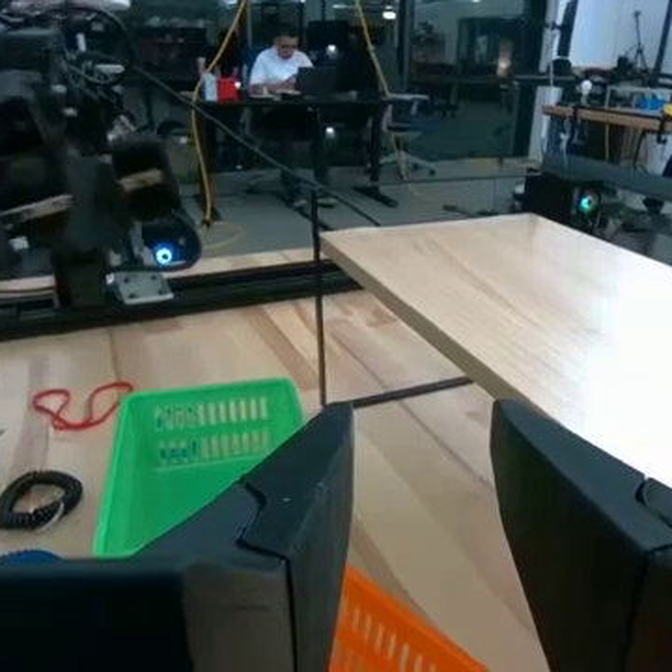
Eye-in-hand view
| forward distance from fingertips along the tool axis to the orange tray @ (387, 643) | 10.0 centimeters. |
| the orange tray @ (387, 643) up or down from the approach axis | Down. |
